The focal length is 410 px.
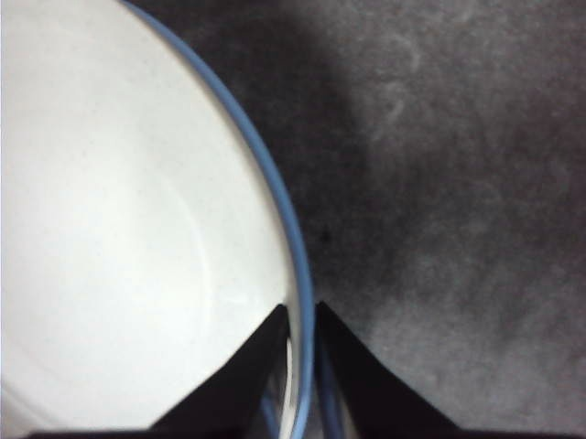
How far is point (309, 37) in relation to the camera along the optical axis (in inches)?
4.76

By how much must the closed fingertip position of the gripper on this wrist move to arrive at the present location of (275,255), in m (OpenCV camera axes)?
(-0.009, -0.017, 0.010)

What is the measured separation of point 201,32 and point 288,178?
0.054 m

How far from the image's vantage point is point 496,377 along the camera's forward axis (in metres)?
0.121

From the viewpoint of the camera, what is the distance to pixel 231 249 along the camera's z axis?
141mm

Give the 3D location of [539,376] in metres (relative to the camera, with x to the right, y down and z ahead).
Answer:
(0.068, 0.045, 0.117)

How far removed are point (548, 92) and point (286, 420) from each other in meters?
0.115

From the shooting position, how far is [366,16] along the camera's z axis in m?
0.115

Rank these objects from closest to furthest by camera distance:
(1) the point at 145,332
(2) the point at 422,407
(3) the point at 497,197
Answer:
(2) the point at 422,407 < (3) the point at 497,197 < (1) the point at 145,332

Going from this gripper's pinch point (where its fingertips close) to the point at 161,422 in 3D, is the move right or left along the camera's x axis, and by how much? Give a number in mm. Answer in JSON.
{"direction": "left", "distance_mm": 24}

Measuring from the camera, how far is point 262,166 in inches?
4.39

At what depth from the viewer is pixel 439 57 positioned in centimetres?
11.0

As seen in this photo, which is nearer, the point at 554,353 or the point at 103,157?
the point at 554,353

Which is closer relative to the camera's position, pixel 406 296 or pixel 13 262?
pixel 406 296

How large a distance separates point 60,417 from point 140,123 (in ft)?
0.466

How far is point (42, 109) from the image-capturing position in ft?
0.500

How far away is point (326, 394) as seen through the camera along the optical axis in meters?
0.099

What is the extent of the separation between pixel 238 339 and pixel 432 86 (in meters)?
0.104

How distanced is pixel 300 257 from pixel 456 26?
0.243ft

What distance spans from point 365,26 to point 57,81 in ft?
0.354

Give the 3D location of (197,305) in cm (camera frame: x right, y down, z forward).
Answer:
(-3.8, 3.2, 15.2)

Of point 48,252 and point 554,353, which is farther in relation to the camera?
point 48,252

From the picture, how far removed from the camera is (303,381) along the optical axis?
0.391ft

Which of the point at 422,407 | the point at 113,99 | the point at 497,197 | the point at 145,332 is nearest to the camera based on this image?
the point at 422,407

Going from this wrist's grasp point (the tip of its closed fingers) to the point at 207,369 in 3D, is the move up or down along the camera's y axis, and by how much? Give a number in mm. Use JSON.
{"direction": "down", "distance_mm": 27}

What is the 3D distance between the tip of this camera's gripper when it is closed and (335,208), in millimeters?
34

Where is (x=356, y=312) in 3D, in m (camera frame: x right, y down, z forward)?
(0.018, 0.030, 0.133)
